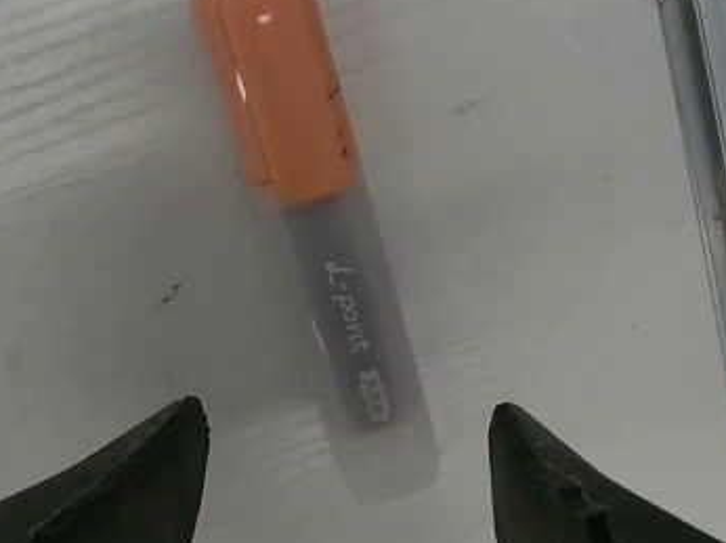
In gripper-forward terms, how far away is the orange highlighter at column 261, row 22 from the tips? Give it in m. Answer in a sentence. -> Along the gripper's pointing direction, the orange highlighter at column 261, row 22 lies ahead of the fingertips by 0.061 metres.
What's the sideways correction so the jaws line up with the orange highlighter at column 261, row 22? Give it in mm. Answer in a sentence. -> The side offset from the fingertips to the orange highlighter at column 261, row 22 works out to 17 millimetres to the left.
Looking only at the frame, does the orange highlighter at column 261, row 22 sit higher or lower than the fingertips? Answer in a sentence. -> In the frame, the orange highlighter at column 261, row 22 appears higher than the fingertips.
